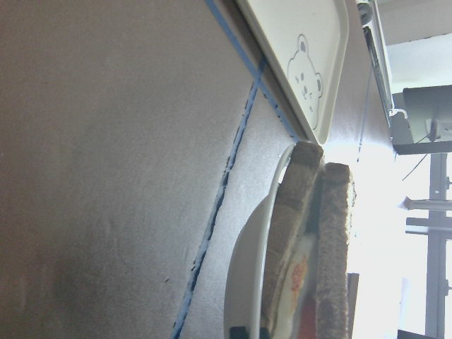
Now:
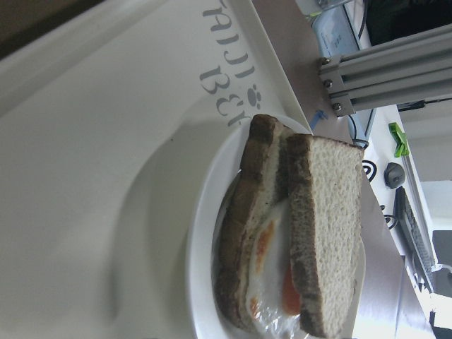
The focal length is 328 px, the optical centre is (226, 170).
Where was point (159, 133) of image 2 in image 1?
out of view
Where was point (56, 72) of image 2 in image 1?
out of view
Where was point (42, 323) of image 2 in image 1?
out of view
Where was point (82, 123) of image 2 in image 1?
out of view
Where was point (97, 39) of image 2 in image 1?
out of view
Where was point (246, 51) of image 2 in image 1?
out of view
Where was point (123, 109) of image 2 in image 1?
out of view
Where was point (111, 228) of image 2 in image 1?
out of view
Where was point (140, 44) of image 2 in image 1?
out of view
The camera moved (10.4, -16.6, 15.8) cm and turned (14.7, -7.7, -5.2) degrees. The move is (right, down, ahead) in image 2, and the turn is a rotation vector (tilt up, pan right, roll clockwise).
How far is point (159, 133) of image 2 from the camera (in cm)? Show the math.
Match in image 1: out of view, so can't triangulate
Depth by eye ≈ 19.7 cm
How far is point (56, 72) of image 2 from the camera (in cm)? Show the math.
Match in image 1: out of view, so can't triangulate
Depth by eye ≈ 15.2 cm
